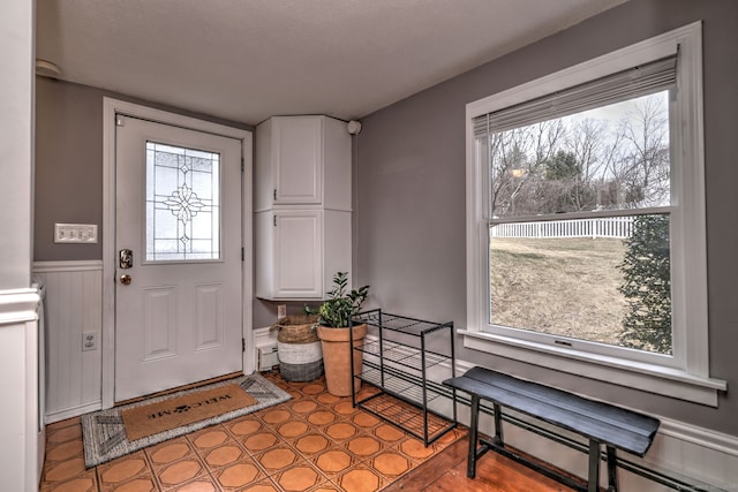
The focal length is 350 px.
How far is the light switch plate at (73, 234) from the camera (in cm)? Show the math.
Edge pixels: (54, 233), (98, 234)
Physical span: about 28.5 cm
Span in the image = sqrt((98 - 54)^2 + (234 - 233)^2) = 44 px
Distance = focal length * physical span / span in the image = 350 * 28.5 / 44 = 226.7 cm
